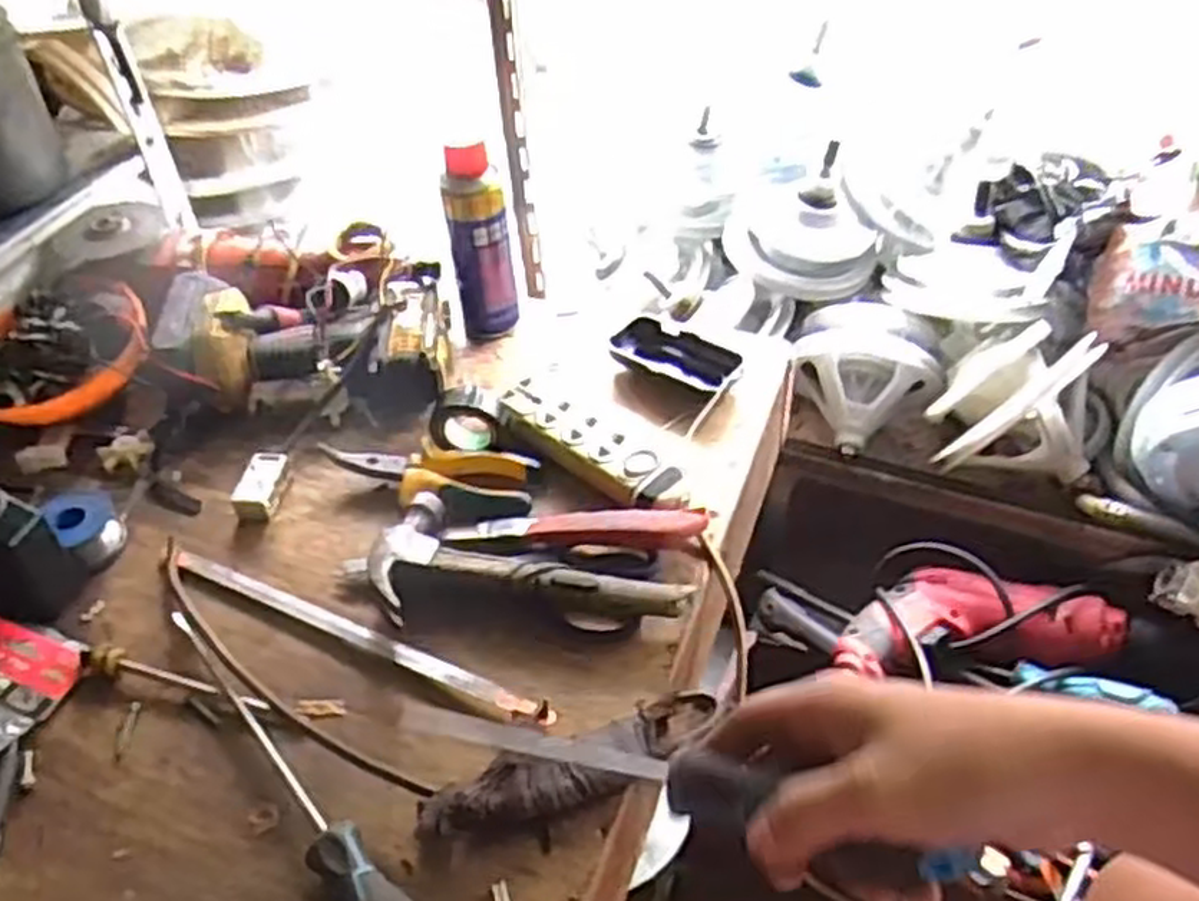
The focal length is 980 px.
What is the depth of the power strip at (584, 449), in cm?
71.0
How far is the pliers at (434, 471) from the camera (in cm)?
70.3
